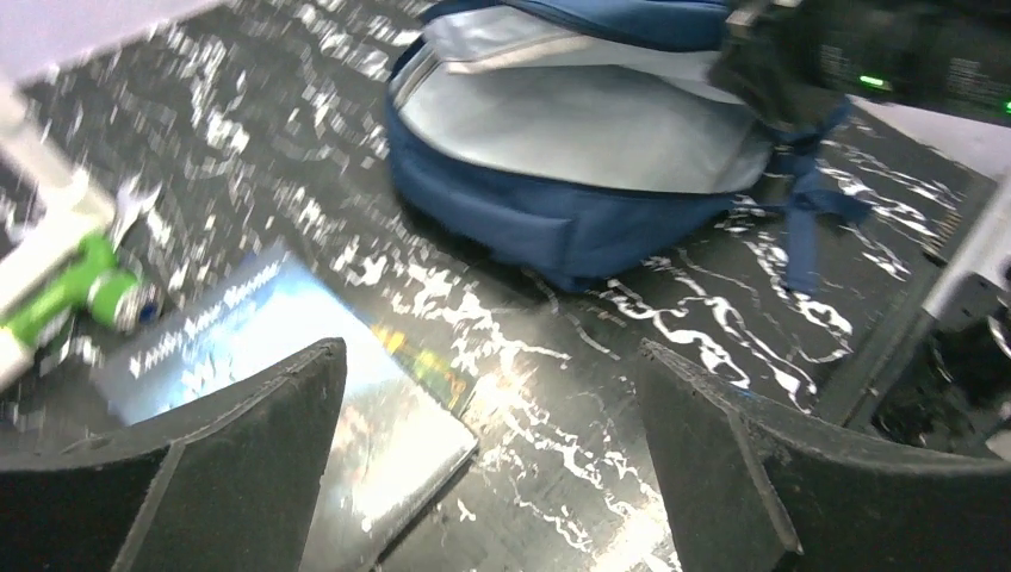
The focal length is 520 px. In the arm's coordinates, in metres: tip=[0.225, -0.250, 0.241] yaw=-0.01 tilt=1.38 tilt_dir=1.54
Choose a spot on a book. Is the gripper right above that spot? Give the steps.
Book: at (405, 446)
Spot straight below the gripper: (458, 477)
Error right in the image ≈ -0.036 m
Error up in the image ≈ 0.017 m
Image right, in the arm's axes = (cos(yaw), sin(yaw)) = (cos(-0.01), sin(-0.01)) = (1.000, -0.010)
Image up, in the arm's axes = (-sin(yaw), cos(yaw)) = (0.010, 1.000)
Move = error right * image right + error up * image up = -0.036 * (1.000, -0.010) + 0.017 * (0.010, 1.000) = (-0.036, 0.017) m
Goal = tip + move = (0.225, -0.250) + (-0.036, 0.017) = (0.189, -0.233) m
Length of the move = sqrt((-0.036)^2 + 0.017^2) = 0.040 m
Lined up (within 0.02 m)? 0.040 >= 0.02, so no
